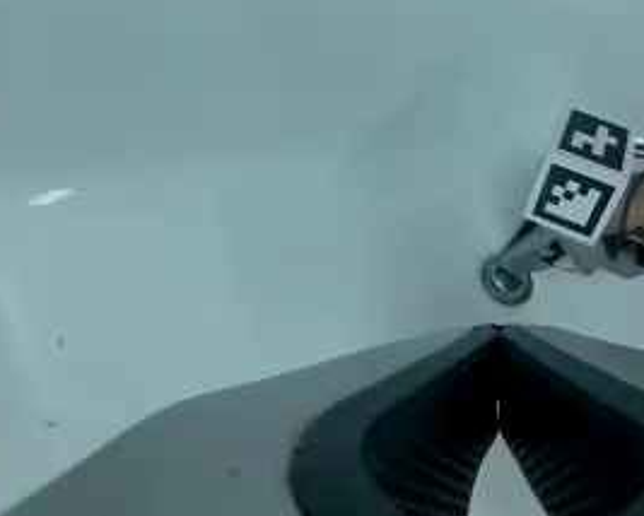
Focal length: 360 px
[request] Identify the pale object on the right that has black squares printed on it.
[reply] It is a white cube with fiducial markers on its faces.
[request] Which is the closer of the two, point x=584, y=172 or the point at x=498, y=285? Answer in a sentence.
[reply] From the camera's viewpoint, the closer of point x=584, y=172 and the point at x=498, y=285 is point x=584, y=172.
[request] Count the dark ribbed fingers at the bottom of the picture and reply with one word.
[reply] Two
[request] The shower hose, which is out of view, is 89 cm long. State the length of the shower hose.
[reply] 89 cm
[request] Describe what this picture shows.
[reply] A dark gripper reaches over a smooth, glossy pale surface, with a marker cube and some metal hardware ending in a round ring on the right.
